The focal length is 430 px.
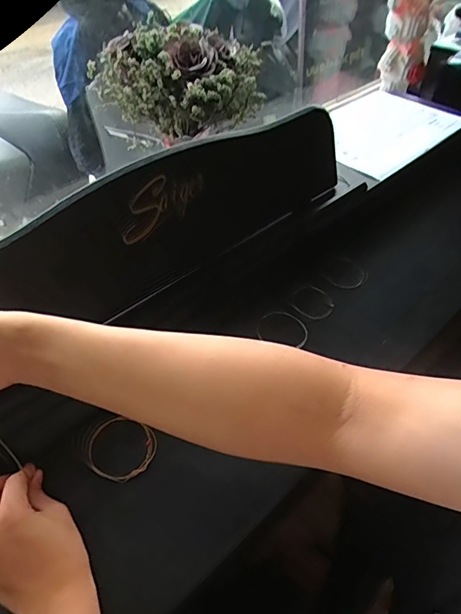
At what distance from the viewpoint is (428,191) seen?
3.242 feet

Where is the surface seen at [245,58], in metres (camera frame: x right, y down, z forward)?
(0.023, -0.382, 0.652)

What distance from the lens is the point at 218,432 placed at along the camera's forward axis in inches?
12.22

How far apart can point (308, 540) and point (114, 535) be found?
2.732 feet

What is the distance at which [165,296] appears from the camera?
0.717m

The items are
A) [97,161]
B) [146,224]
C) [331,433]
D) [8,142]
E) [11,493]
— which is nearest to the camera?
[331,433]

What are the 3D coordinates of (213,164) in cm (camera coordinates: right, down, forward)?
(-2.4, -20.5, 61.0)

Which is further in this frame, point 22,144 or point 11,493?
point 22,144

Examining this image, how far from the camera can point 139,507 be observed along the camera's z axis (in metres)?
0.435

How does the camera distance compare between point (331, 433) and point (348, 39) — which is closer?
point (331, 433)

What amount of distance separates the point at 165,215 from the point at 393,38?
88.0 cm

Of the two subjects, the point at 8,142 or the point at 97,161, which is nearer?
the point at 97,161

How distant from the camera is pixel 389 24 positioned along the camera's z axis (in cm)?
104.0

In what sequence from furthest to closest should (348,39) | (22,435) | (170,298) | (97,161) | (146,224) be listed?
(97,161) → (348,39) → (170,298) → (146,224) → (22,435)

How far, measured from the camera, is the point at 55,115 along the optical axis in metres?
1.564

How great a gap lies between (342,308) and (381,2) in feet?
2.942

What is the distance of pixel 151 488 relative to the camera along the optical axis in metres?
0.436

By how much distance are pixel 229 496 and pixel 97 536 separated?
0.144 metres

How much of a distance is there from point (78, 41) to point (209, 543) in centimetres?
136.1

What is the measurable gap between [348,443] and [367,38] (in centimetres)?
130.0

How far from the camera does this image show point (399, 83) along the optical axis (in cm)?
102.7

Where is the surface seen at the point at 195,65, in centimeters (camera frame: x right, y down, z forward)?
(-5.0, -34.8, 61.1)

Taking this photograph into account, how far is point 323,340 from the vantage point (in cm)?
55.3
